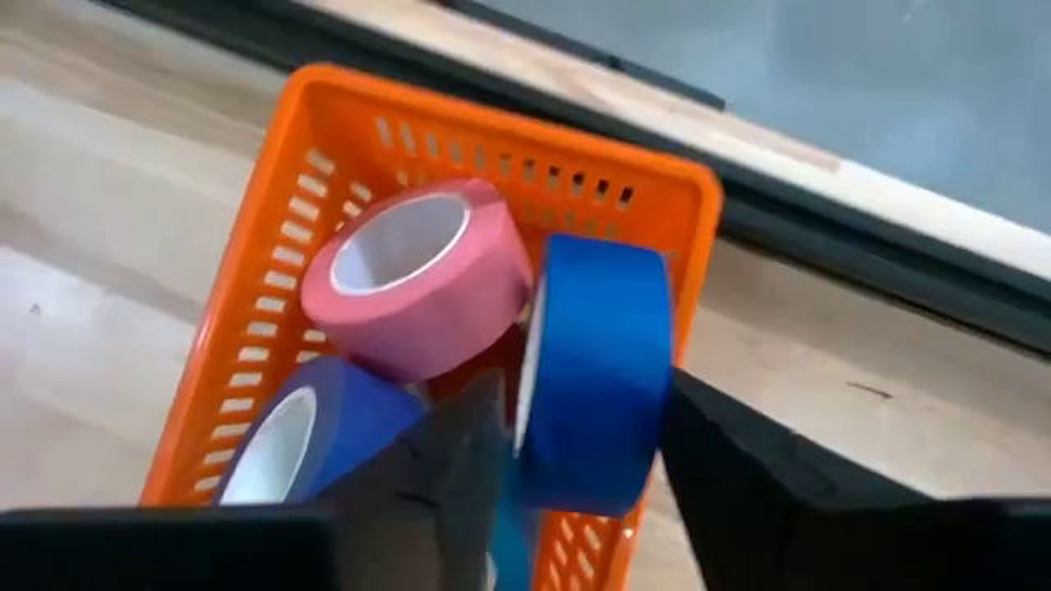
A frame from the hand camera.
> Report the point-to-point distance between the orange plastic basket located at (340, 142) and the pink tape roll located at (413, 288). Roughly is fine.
about 0.05 metres
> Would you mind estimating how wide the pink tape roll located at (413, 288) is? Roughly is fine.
about 0.05 metres
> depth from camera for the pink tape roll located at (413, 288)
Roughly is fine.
about 0.13 metres
